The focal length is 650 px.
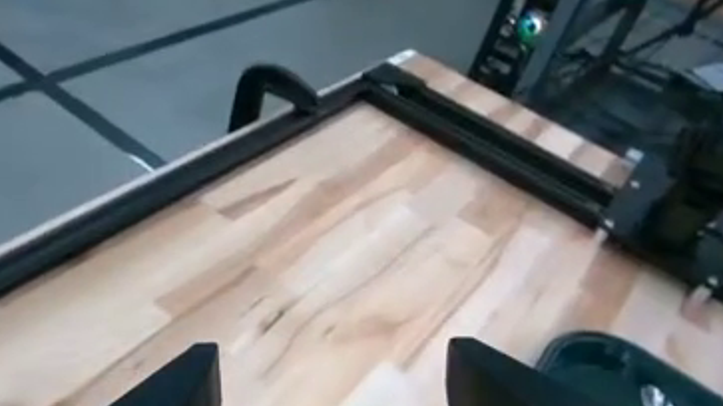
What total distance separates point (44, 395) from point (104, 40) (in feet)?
7.697

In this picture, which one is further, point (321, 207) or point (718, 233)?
point (718, 233)

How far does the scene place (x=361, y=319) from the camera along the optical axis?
52.3cm

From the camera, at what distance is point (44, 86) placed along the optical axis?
210.3 centimetres

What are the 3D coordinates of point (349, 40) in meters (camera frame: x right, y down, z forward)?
(-0.068, -0.740, 3.054)

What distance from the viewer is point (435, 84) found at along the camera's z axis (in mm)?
897

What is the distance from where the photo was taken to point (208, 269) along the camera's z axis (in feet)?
1.682

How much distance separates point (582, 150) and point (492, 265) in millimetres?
307

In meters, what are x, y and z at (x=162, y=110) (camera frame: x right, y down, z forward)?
(-0.690, -0.320, 2.188)

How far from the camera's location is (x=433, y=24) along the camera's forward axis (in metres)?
3.514

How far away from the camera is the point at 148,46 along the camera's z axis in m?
2.507

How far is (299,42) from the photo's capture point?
2.913 meters

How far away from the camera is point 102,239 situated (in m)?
0.502

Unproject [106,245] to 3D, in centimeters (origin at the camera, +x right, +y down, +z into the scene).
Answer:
(-20.7, 3.4, 50.0)

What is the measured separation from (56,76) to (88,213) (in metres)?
1.923

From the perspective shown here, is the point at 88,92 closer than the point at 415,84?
No

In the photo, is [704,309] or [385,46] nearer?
[704,309]

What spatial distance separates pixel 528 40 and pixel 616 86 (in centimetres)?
61.6

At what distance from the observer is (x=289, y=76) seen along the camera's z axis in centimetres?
71.2

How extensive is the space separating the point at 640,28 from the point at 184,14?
2.141 m

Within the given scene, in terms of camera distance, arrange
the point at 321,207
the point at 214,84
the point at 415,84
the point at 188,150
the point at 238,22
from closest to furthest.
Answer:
1. the point at 321,207
2. the point at 415,84
3. the point at 188,150
4. the point at 214,84
5. the point at 238,22

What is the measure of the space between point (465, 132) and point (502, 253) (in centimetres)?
19.7

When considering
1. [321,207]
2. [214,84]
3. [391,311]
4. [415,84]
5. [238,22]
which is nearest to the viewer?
[391,311]
